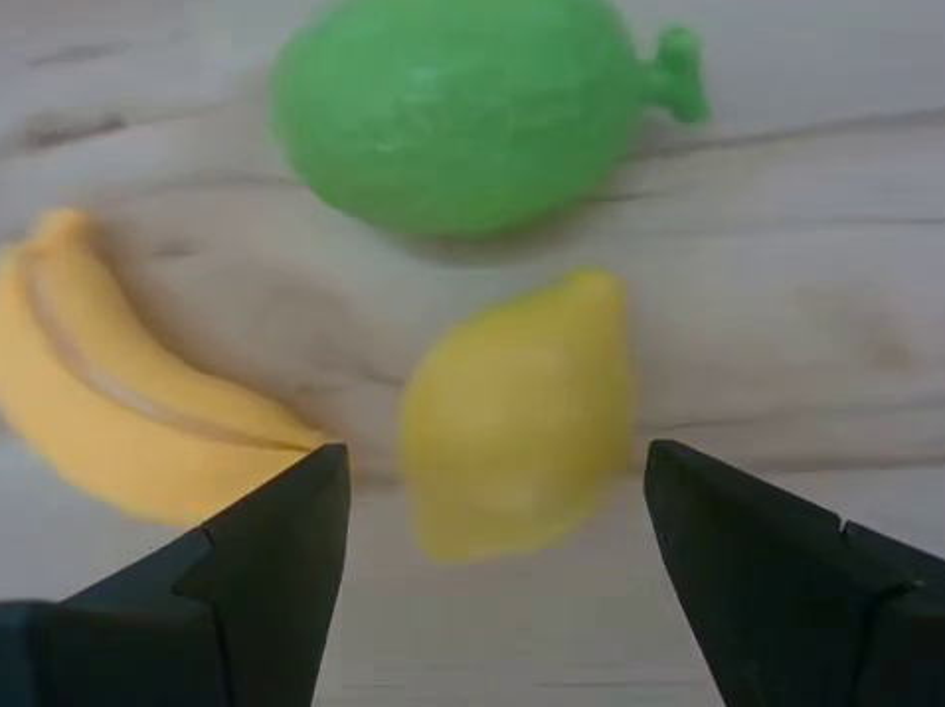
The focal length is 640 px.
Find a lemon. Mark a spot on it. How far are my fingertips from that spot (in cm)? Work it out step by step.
Where the fingertips would meet: at (503, 464), depth ≈ 10.9 cm
Lemon: at (520, 409), depth ≈ 10.9 cm
Forward = object depth − fingertip depth = 10.9 − 10.9 = 0.0 cm
Right of the fingertips ≈ 0.3 cm
Down from the fingertips ≈ -0.9 cm
Total distance = √(forward² + right² + down²) = √(0.0² + 0.3² + (-0.9)²) = 0.9 cm
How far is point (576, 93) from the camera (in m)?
0.11
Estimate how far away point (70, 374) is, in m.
0.14
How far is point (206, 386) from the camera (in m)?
0.14
